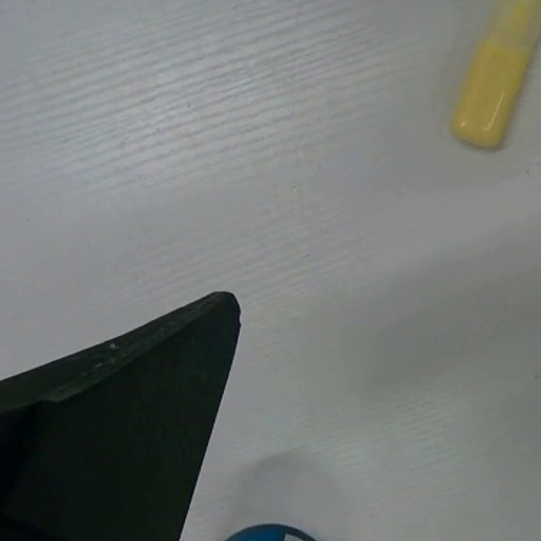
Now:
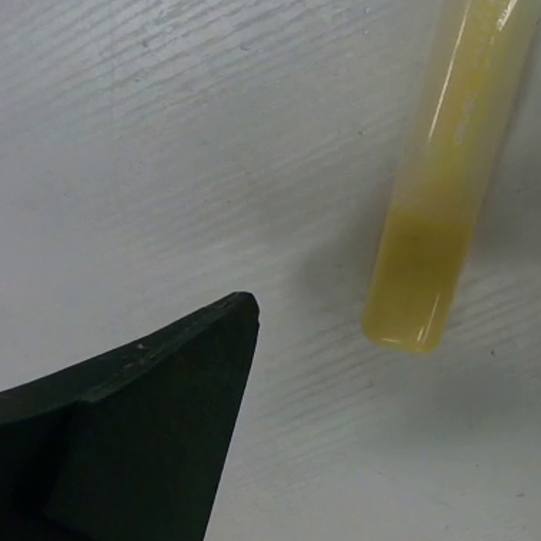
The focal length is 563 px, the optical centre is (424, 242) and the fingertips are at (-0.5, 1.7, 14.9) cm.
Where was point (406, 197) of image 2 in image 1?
[490, 31]
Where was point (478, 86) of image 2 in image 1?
out of view
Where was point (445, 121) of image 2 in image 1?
out of view
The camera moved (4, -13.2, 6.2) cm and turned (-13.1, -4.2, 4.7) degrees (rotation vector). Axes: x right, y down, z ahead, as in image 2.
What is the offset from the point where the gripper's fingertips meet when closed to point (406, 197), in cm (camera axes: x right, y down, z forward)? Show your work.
Same point in image 1: (490, 31)
Lens distortion: small
With the camera's turn undone = (490, 31) rotated by (13.1, 4.2, -4.7) degrees = (518, -144)
Disparity in y = -144 - 197 = -341 px
Pixels from centre = -144 - 242 = -386 px
Depth = (focal length * move down - pixels from centre * move ahead) / disparity = (563 * (-13.2) - (-386) * 6.2) / (-341) = (-7431.6 - (-2393.2)) / (-341) = -5038.4 / (-341) = 14.8 cm
Right of the camera = (x - centre x) * depth / focal length = (406 - 424) * 14.8 / 563 = -0.5 cm
Down from the camera = (y - centre y) * depth / focal length = (197 - 242) * 14.8 / 563 = -1.2 cm
Offset = (right, down, depth) - fingertips = (-0.5, -1.2, 14.8) - (-0.5, 1.7, 14.9) = (0.0, -2.9, -0.1) cm
Between the fingers? no
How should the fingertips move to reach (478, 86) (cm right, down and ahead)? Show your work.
Same point in image 1: out of view, so can't triangulate
Depth by eye: about 13.7 cm
Right of the camera = (x - centre x) * depth / focal length = (478 - 424) * 13.7 / 563 = 1.3 cm
Down from the camera = (y - centre y) * depth / focal length = (86 - 242) * 13.7 / 563 = -3.8 cm
Offset = (right, down, depth) - fingertips = (1.3, -3.8, 13.7) - (-0.5, 1.7, 14.9) = (1.8, -5.5, -1.2) cm
Between the fingers? no
